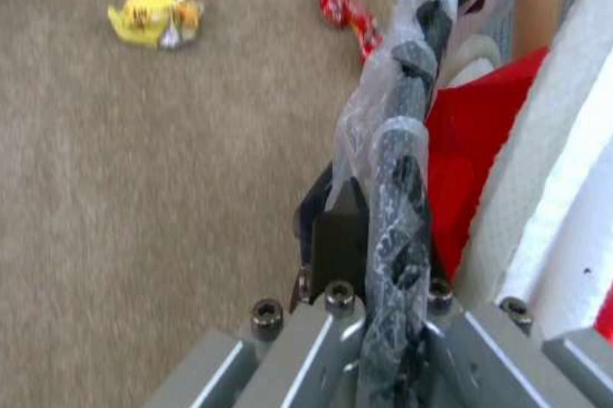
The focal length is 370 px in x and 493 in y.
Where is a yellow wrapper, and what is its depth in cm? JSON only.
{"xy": [155, 18], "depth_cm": 44.5}
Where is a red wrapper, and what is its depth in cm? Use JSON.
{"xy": [345, 8], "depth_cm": 49.9}
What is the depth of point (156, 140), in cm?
43.3
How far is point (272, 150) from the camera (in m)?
0.456
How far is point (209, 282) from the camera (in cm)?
40.0
